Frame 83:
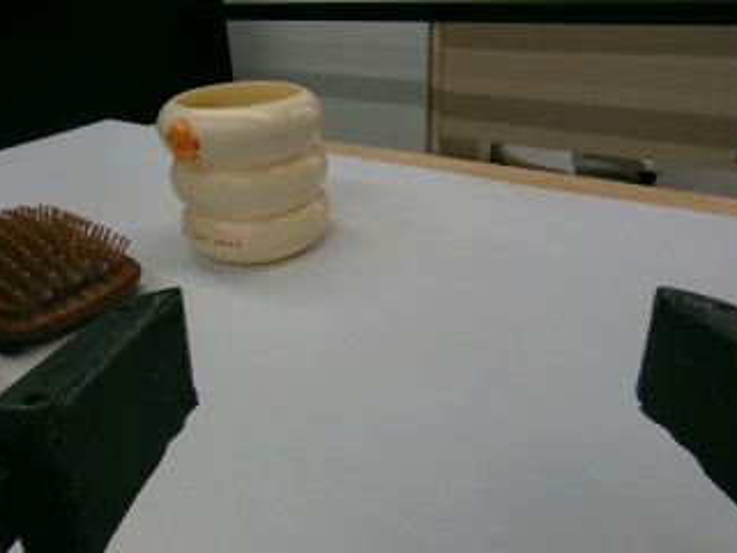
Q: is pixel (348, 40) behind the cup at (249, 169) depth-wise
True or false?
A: True
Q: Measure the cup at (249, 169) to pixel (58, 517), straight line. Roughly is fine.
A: 25 cm
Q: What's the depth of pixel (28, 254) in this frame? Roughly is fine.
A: 29 cm
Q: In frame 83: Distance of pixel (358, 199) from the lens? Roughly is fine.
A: 42 cm
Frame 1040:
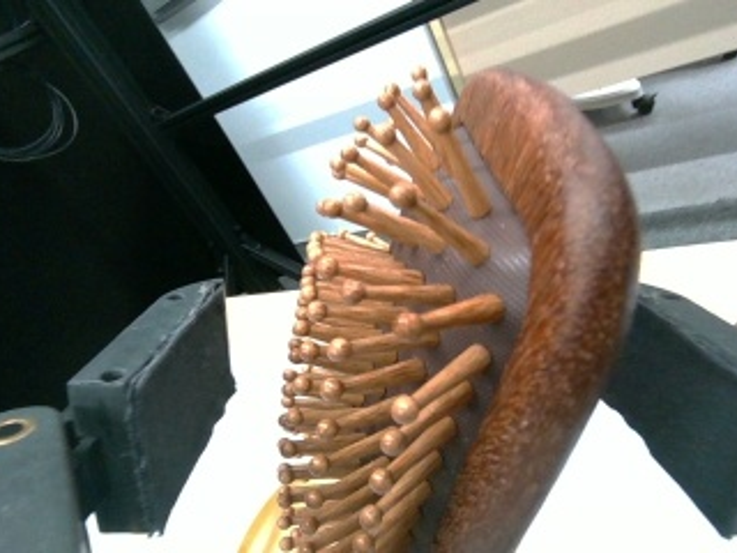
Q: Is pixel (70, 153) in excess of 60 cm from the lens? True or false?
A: True
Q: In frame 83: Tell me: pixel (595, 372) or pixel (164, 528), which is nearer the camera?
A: Pixel (164, 528)
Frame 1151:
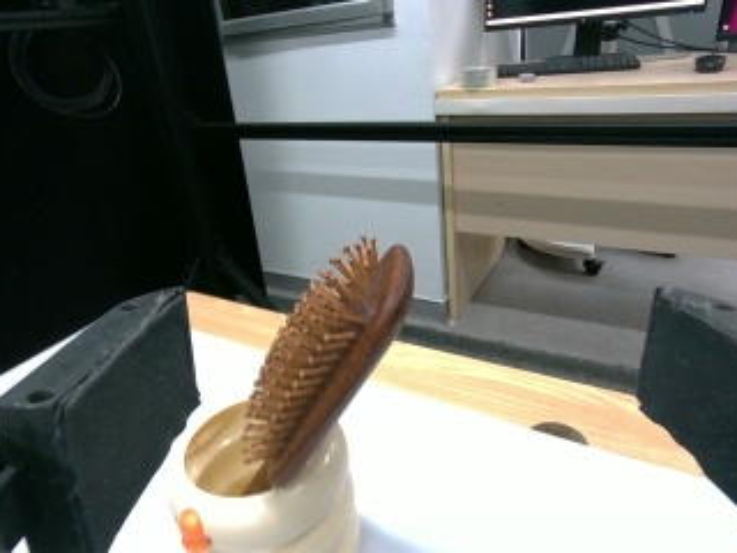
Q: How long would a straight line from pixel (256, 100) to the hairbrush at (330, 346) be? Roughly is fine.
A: 157 cm
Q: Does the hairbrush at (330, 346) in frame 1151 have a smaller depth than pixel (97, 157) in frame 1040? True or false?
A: True
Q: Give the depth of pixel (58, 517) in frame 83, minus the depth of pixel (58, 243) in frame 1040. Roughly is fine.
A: -118 cm
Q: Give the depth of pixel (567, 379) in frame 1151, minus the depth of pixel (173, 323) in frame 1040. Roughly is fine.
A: 127 cm
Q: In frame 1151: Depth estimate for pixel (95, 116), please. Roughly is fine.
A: 137 cm
